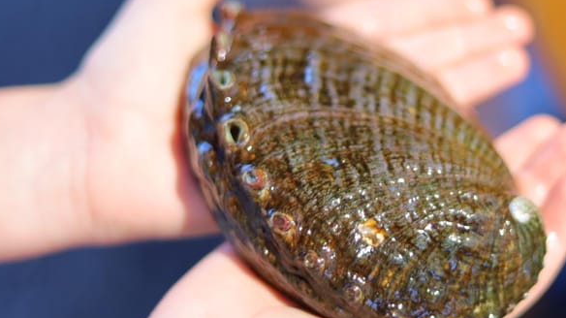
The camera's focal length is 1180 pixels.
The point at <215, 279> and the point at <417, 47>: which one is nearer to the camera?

The point at <215, 279>

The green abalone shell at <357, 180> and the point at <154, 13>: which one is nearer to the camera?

The green abalone shell at <357, 180>

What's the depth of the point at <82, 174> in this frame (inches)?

16.4 in

